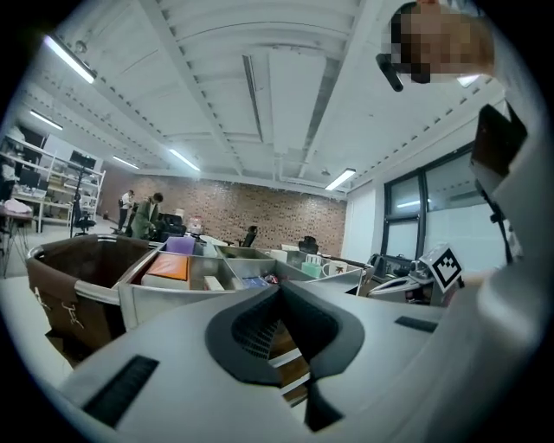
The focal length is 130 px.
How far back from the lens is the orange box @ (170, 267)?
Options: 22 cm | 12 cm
22 cm
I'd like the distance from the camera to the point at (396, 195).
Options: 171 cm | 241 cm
241 cm
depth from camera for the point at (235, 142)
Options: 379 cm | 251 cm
251 cm
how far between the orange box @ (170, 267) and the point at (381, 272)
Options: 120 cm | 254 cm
254 cm
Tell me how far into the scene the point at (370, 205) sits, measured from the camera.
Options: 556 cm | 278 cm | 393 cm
278 cm
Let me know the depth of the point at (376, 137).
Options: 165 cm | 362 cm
165 cm
